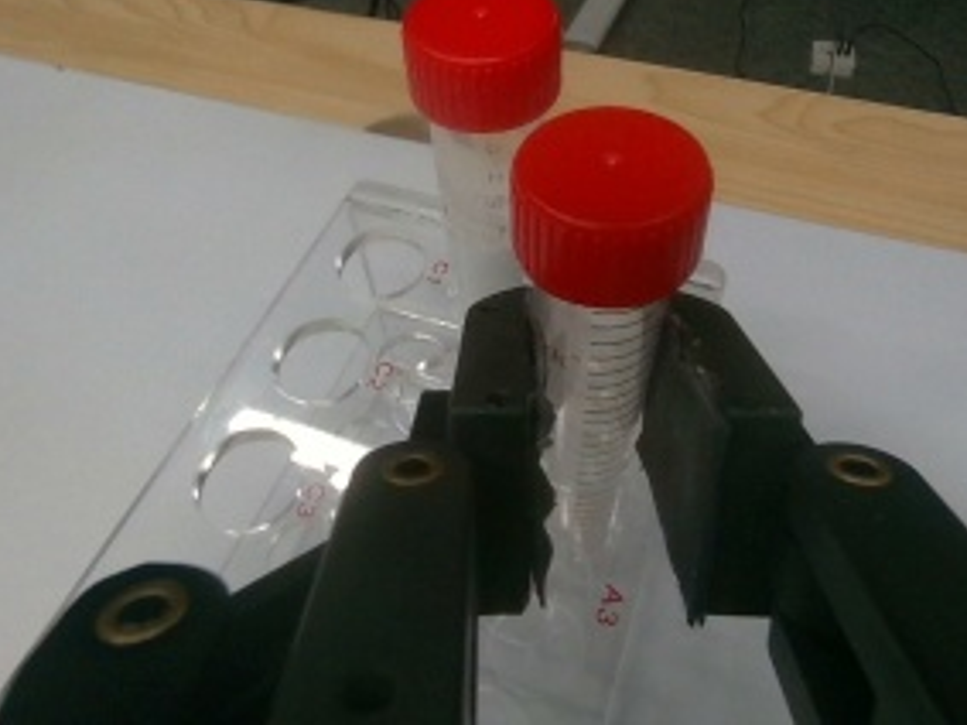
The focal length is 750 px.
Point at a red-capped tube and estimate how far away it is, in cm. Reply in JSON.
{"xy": [609, 203], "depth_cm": 6.4}
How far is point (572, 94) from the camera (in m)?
0.316
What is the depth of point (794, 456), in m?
0.073
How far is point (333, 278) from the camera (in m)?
0.144
